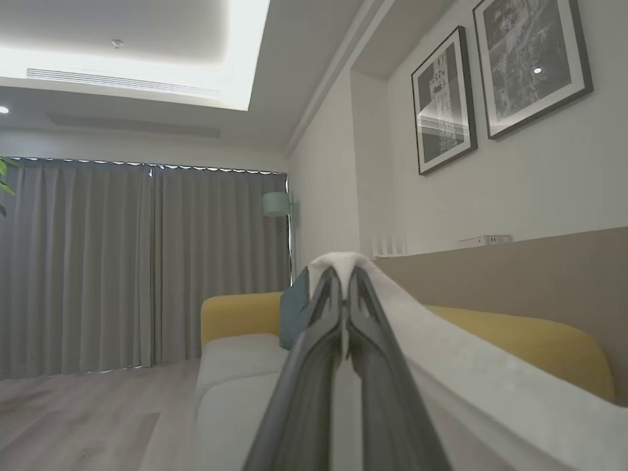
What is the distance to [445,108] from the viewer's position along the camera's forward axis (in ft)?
5.276

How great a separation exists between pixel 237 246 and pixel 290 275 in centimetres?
69.6

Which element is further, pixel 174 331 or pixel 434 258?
pixel 174 331

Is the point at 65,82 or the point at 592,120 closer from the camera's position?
the point at 592,120

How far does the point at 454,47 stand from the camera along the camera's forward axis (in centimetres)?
155.5

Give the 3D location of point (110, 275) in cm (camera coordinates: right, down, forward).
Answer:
(-203.8, 40.9, 335.2)

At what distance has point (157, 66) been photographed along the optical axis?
2.782 metres

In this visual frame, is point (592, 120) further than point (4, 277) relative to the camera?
No

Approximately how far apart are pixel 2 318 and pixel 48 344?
453mm

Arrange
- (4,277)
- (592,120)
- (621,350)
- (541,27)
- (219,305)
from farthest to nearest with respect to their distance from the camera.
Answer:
(4,277)
(219,305)
(541,27)
(592,120)
(621,350)

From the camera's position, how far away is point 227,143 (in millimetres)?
3860

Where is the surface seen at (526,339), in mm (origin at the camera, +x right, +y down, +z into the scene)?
(453, 222, 632)

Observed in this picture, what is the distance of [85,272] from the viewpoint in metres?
3.287

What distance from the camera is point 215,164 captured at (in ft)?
12.554

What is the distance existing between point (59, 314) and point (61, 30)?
2442 millimetres

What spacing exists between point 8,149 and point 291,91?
9.310 ft

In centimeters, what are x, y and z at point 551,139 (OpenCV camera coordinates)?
(86.2, -35.3, 108.8)

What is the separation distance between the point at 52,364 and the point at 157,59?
292.9 centimetres

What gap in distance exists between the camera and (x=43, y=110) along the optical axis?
303.7 centimetres

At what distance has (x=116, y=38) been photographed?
2.476 meters

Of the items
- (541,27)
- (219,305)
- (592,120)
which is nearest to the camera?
(592,120)

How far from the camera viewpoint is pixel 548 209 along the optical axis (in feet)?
3.600

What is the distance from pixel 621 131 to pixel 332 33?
1868 mm
